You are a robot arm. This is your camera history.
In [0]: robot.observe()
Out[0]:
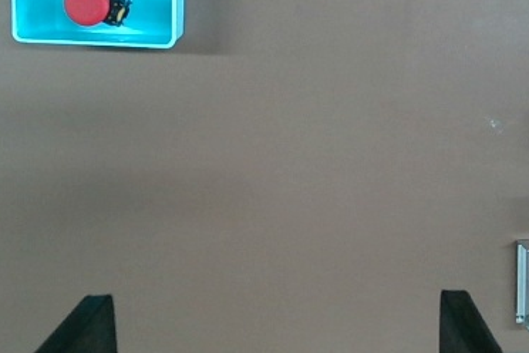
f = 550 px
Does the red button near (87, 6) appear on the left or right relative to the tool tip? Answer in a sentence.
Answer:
Aligning the TCP with the red button near (87, 6) requires a shift to the left.
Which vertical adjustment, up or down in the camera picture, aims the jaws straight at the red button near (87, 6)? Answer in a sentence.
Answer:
To aim directly at the red button near (87, 6), the end effector must shift, in its own camera frame, up.
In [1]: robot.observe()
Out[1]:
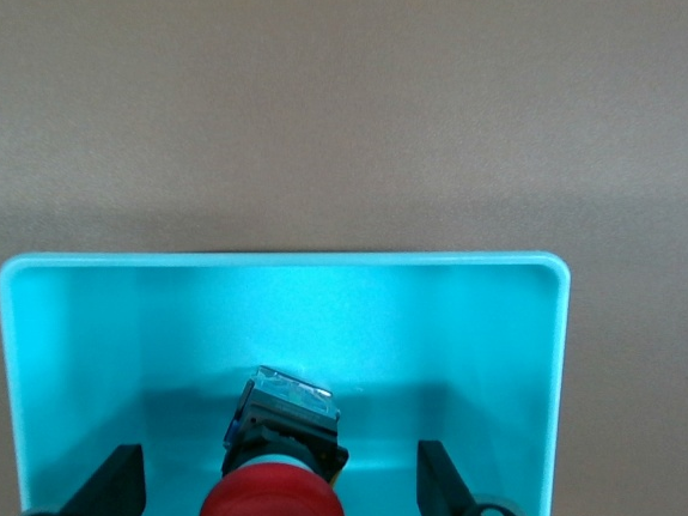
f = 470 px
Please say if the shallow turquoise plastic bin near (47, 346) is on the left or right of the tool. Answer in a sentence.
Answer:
Compared with the jaws, the shallow turquoise plastic bin near (47, 346) is off to the left.
